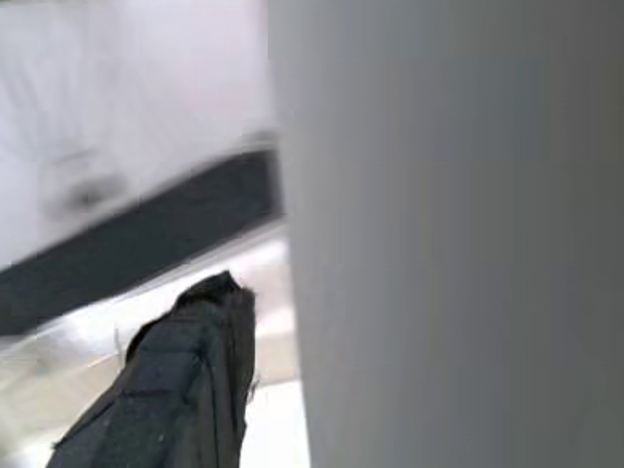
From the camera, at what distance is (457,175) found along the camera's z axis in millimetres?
46

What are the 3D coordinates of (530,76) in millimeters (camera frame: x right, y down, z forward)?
(15, -11, 43)

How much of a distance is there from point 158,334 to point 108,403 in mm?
13

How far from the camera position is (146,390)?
7.2 cm

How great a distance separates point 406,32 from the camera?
0.046 m

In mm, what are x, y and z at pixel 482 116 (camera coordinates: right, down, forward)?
(12, -8, 44)

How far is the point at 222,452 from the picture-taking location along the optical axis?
0.260 feet

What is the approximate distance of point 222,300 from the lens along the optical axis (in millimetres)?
90

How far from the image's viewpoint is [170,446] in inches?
2.58

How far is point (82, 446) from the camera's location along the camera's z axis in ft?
0.221

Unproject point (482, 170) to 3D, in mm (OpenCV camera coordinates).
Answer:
(12, -4, 45)

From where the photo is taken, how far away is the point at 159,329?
86 millimetres

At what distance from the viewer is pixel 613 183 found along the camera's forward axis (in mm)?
43

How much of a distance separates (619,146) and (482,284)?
13 millimetres
